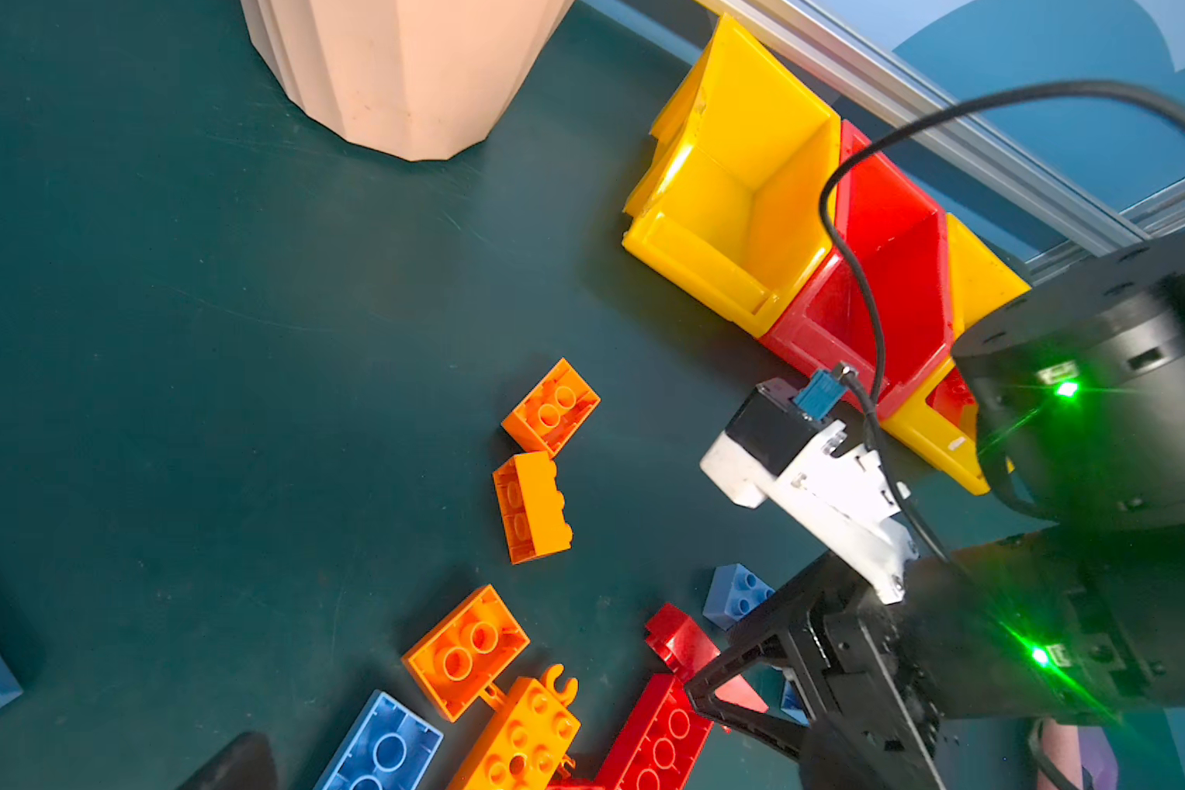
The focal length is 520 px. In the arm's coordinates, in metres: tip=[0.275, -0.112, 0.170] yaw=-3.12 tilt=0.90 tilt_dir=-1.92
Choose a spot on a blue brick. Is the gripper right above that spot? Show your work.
Blue brick: at (372, 776)
Spot straight below the gripper: (378, 700)
Offset right in the picture ≈ 0.000 m
Offset up in the picture ≈ -0.026 m
Picture right, in the arm's axes = (cos(yaw), sin(yaw)) = (cos(-3.12), sin(-3.12)) = (-1.000, -0.022)
Picture up, in the arm's axes = (-sin(yaw), cos(yaw)) = (0.022, -1.000)
Move = offset right × picture right + offset up × picture up = 0.000 × (-1.000, -0.022) + (-0.026) × (0.022, -1.000) = (-0.001, 0.026) m
Target = tip + move = (0.275, -0.112) + (-0.001, 0.026) = (0.274, -0.086) m
Distance to move = √((-0.001)² + 0.026²) = 0.026 m
Lined up (within 0.02 m)? 0.026 ≥ 0.02, so no
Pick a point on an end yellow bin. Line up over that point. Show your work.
End yellow bin: at (723, 203)
Spot straight below the gripper: (378, 700)
Offset right in the picture ≈ 0.249 m
Offset up in the picture ≈ 0.342 m
Picture right, in the arm's axes = (cos(yaw), sin(yaw)) = (cos(-3.12), sin(-3.12)) = (-1.000, -0.022)
Picture up, in the arm's axes = (-sin(yaw), cos(yaw)) = (0.022, -1.000)
Move = offset right × picture right + offset up × picture up = 0.249 × (-1.000, -0.022) + 0.342 × (0.022, -1.000) = (-0.241, -0.347) m
Target = tip + move = (0.275, -0.112) + (-0.241, -0.347) = (0.034, -0.459) m
Distance to move = √((-0.241)² + (-0.347)²) = 0.422 m
Lined up already (within 0.02 m)? 0.422 ≥ 0.02, so no
